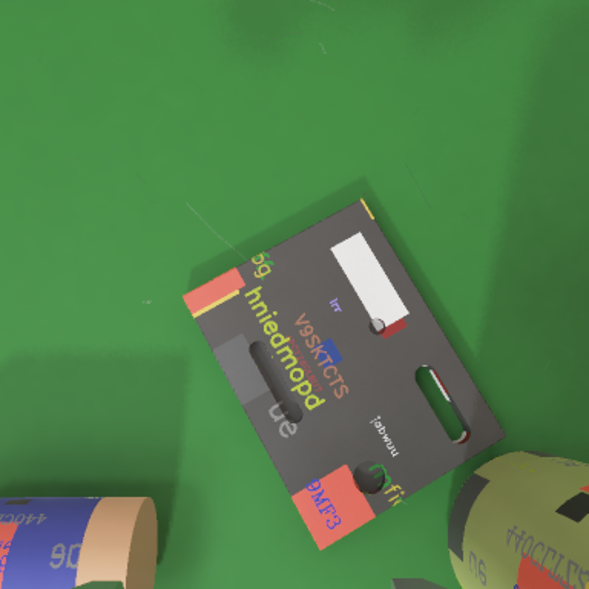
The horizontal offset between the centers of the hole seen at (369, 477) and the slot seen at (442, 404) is 0.040 m.
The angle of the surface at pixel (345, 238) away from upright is 90°.
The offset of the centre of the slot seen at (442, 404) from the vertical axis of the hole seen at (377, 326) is 0.039 m.
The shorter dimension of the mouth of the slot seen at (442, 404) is 0.009 m.
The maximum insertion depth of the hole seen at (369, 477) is 0.005 m.
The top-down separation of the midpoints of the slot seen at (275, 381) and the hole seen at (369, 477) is 0.051 m.
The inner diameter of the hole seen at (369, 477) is 0.012 m.
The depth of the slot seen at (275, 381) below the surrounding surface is 0.005 m.
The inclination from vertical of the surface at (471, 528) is 0°.
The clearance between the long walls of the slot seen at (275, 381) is 0.007 m.
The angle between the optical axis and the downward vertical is 9°.
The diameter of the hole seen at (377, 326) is 0.007 m.
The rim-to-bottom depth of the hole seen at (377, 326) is 0.004 m.
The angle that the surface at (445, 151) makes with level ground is 0°.
